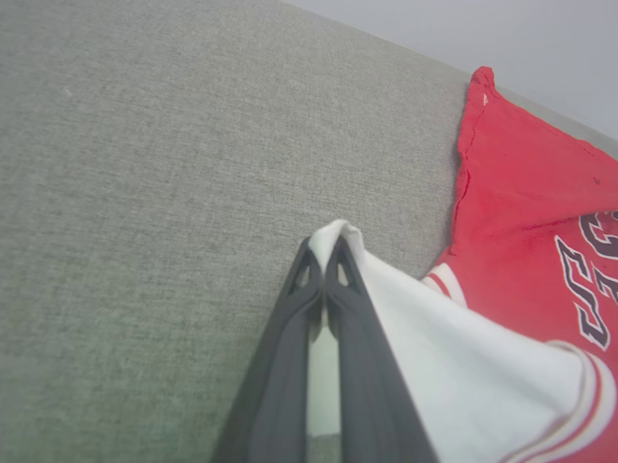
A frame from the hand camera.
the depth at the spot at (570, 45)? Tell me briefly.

Close to 47.9 centimetres.

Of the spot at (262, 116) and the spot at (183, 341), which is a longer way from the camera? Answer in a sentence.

The spot at (262, 116) is further away.

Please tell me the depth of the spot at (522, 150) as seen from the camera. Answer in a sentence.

The spot at (522, 150) sits about 26.1 centimetres away.

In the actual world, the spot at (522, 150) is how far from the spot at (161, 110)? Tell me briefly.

Roughly 28.4 centimetres in a straight line.

